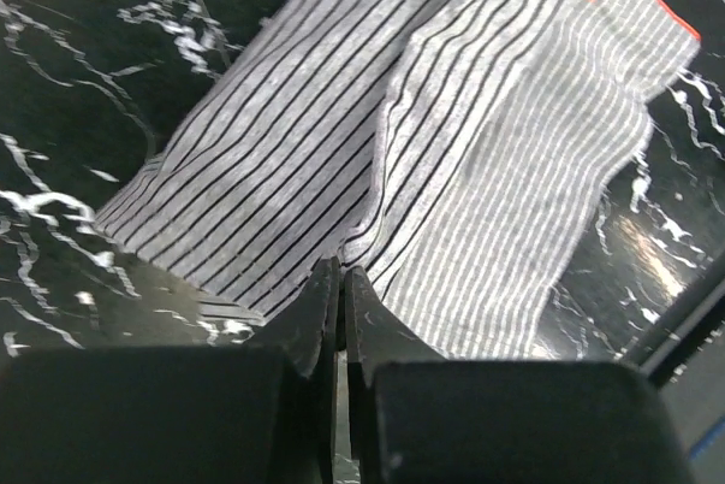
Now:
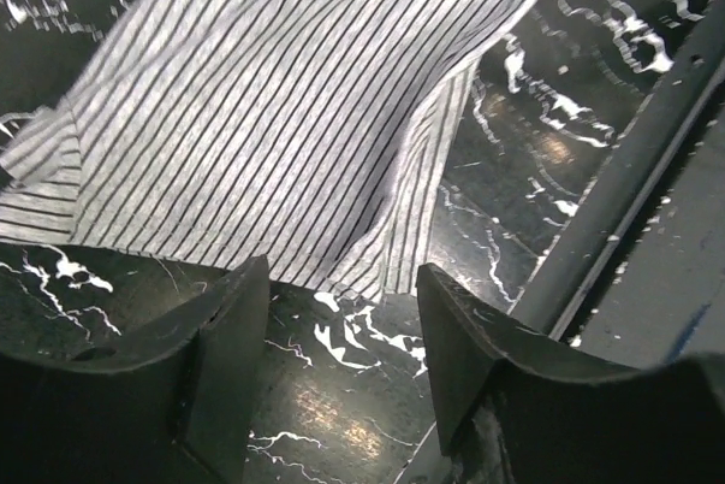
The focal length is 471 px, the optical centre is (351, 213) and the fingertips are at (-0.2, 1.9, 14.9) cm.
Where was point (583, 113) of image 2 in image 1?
[684, 237]
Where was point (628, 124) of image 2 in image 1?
[716, 250]
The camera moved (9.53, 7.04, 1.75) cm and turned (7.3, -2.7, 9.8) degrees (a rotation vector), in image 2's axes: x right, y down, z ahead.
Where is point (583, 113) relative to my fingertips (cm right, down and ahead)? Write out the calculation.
Match in image 1: (684, 237)
Lens distortion: small
Corrected for the turn = (684, 237) rotated by (-7.3, 2.7, -9.8) degrees = (725, 238)
Parallax in x = 725 - 583 = 142 px
Pixels from centre = 725 - 351 = 374 px
Depth = (focal length × move right - pixels from centre × move ahead) / parallax = (471 × 9.53 - 374 × 1.75) / 142 = (4488.63 - 654.5) / 142 = 3834.13 / 142 = 27.0 cm
Right of the camera ≈ 13.5 cm
Down from the camera ≈ -5.8 cm
From the fingertips = (right, down, depth) - fingertips = (13.5, -5.8, 27.0) - (-0.2, 1.9, 14.9) = (13.7, -7.7, 12.1) cm
If I closed now, would that point be between the fingertips? no
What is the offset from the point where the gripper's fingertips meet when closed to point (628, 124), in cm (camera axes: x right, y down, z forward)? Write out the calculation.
Match in image 1: (716, 250)
Lens distortion: small
Corrected for the turn = (716, 250) rotated by (-7.3, 2.7, -9.8) degrees = (763, 245)
Parallax in x = 763 - 628 = 135 px
Pixels from centre = 763 - 351 = 412 px
Depth = (focal length × move right - pixels from centre × move ahead) / parallax = (471 × 9.53 - 412 × 1.75) / 135 = (4488.63 - 721) / 135 = 3767.63 / 135 = 27.9 cm
Right of the camera ≈ 16.6 cm
Down from the camera ≈ -5.4 cm
From the fingertips = (right, down, depth) - fingertips = (16.6, -5.4, 27.9) - (-0.2, 1.9, 14.9) = (16.8, -7.3, 13.0) cm
If I closed now, would that point be between the fingertips? no
